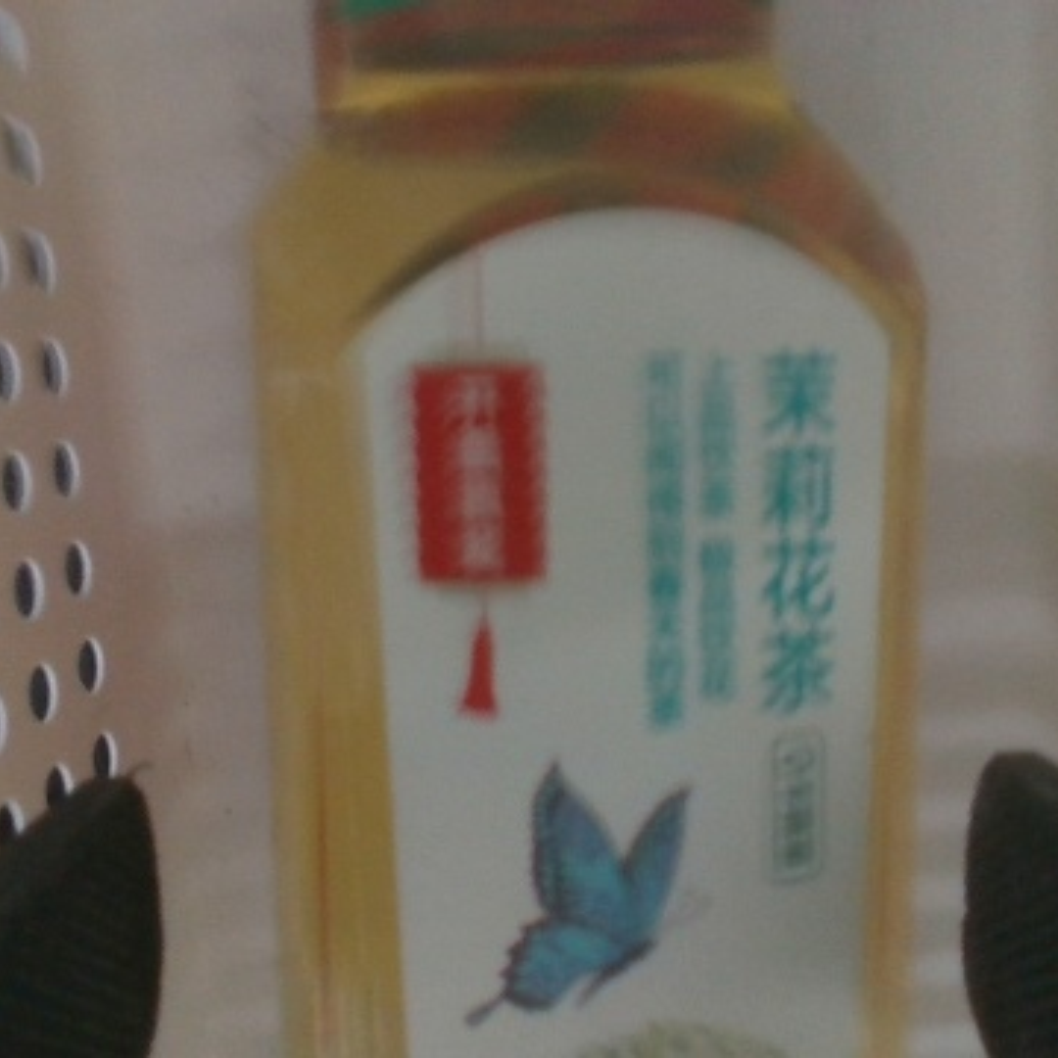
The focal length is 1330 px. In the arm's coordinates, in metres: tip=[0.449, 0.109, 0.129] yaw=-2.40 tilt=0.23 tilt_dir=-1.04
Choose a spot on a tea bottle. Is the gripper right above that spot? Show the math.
Tea bottle: at (586, 559)
Where the gripper would land: (541, 787)
Error right in the image: about 0.005 m
Error up in the image: about 0.025 m
Image right, in the arm's axes = (cos(yaw), sin(yaw)) = (cos(-2.40), sin(-2.40)) = (-0.737, -0.675)
Image up, in the arm's axes = (-sin(yaw), cos(yaw)) = (0.675, -0.737)
Move = error right * image right + error up * image up = 0.005 * (-0.737, -0.675) + 0.025 * (0.675, -0.737) = (0.013, -0.022) m
Goal = tip + move = (0.449, 0.109) + (0.013, -0.022) = (0.462, 0.087) m
Length of the move = sqrt(0.013^2 + (-0.022)^2) = 0.026 m
Lined up (within 0.02 m)? 0.026 >= 0.02, so no
